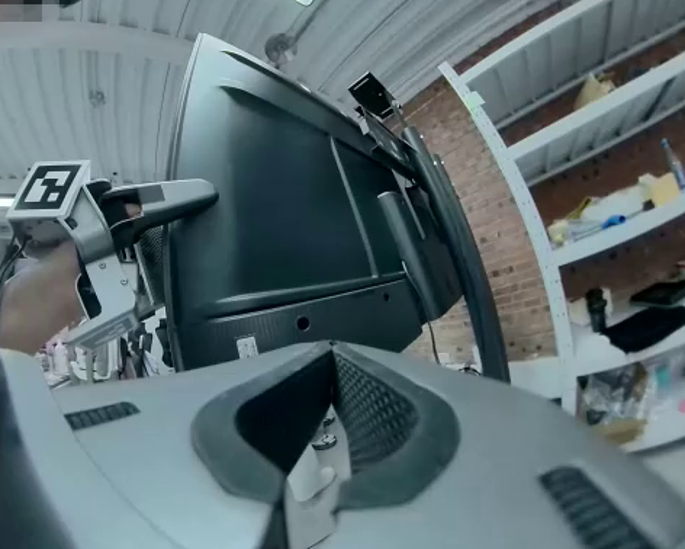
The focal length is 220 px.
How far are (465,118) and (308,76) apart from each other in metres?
1.334

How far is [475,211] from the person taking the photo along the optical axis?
1326mm

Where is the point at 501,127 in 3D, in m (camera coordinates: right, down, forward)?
(1.040, -0.894, 1.029)

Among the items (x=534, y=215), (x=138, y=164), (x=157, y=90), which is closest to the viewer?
(x=534, y=215)

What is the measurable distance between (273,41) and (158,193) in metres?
1.361

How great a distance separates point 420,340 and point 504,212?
45.02 inches

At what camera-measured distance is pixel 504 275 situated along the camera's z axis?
4.115 ft

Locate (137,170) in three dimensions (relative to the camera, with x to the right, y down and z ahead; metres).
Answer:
(-2.434, -1.131, 1.778)

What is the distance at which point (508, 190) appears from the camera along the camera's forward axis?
1144mm

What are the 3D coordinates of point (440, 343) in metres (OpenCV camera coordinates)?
(0.753, 0.547, 1.626)

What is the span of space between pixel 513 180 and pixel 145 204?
100.6 centimetres

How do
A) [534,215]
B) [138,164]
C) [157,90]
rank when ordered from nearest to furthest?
1. [534,215]
2. [157,90]
3. [138,164]

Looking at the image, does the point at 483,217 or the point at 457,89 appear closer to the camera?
the point at 457,89

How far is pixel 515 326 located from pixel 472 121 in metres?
1.420

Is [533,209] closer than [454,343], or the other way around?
[533,209]

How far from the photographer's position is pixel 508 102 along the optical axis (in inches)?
33.19

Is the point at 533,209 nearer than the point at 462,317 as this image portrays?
Yes

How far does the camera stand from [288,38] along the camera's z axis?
2.528 feet

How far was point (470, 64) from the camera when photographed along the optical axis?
1057mm

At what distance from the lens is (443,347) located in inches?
63.36

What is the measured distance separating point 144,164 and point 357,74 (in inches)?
99.18

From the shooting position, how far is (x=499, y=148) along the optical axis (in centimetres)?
65.9

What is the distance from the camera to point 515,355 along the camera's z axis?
4.027 ft
